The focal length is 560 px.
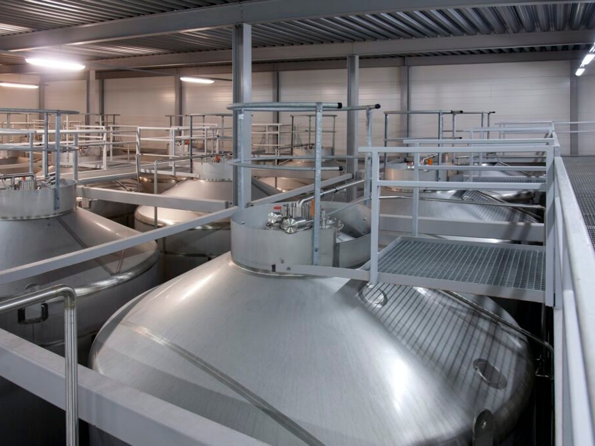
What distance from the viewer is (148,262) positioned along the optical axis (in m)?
4.70

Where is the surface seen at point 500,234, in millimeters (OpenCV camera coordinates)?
(1540, 87, 4253)

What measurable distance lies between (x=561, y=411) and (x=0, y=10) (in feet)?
26.3

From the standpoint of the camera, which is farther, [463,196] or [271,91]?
[271,91]

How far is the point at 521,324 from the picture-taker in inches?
211

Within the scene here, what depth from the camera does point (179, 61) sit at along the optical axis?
39.1 feet

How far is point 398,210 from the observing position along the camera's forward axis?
235 inches

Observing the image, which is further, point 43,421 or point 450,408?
point 43,421

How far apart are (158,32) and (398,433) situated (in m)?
6.11

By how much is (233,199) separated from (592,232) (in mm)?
3617

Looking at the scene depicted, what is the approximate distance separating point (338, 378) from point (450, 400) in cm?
49

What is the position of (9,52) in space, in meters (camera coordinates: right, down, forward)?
(-4.26, -2.52, 8.32)

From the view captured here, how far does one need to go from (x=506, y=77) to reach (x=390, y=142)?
10.3ft

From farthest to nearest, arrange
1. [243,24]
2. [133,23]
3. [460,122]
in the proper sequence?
1. [460,122]
2. [133,23]
3. [243,24]

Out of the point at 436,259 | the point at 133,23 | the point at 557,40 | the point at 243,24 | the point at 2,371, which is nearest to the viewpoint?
the point at 2,371

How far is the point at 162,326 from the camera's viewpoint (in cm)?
291

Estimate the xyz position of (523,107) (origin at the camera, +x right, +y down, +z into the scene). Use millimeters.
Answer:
(5195, -2650, 12852)

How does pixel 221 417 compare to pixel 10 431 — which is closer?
pixel 221 417

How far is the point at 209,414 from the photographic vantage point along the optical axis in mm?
2294

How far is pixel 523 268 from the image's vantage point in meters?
2.95

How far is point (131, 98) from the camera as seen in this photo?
1769 cm

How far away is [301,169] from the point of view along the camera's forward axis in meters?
2.96

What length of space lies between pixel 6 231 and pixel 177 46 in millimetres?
7689
